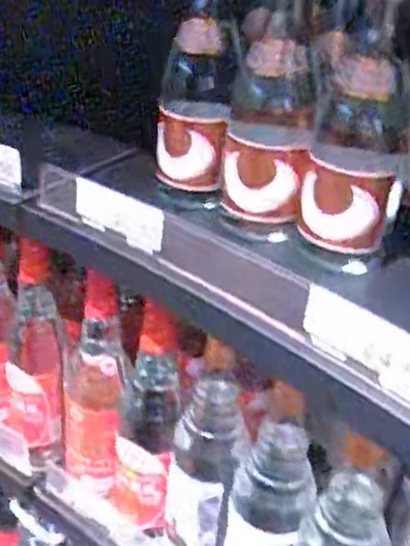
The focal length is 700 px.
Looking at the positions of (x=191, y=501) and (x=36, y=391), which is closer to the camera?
(x=191, y=501)

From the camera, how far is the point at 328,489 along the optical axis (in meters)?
0.565

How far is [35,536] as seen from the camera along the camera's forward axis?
2.803 ft

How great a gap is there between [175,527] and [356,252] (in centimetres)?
31.5

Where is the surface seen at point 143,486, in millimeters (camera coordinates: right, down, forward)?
(-61, 204, 690)

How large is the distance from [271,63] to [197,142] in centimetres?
9.1

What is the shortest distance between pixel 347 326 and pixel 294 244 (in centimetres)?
13.9

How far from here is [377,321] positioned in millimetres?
441

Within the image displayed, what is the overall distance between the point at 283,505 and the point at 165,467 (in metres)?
0.137

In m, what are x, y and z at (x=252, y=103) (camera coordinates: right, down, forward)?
(0.038, -0.138, 0.572)

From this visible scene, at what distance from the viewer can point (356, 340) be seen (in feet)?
1.481

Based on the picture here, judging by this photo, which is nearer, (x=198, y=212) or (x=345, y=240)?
(x=345, y=240)

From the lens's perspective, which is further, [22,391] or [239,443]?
[22,391]

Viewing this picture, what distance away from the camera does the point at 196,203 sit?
62.4 cm

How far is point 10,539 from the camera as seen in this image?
2.995ft

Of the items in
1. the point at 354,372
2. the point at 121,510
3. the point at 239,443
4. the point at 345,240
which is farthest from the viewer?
the point at 121,510

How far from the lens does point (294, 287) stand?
1.988 feet

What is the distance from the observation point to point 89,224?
0.579 m

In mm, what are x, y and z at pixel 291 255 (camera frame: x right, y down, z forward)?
(69, -15, 586)

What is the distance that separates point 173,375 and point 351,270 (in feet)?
0.678

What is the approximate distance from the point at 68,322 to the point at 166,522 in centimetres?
21.8

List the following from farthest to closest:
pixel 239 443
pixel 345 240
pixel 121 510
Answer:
pixel 121 510, pixel 239 443, pixel 345 240

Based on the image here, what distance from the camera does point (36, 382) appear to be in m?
0.745
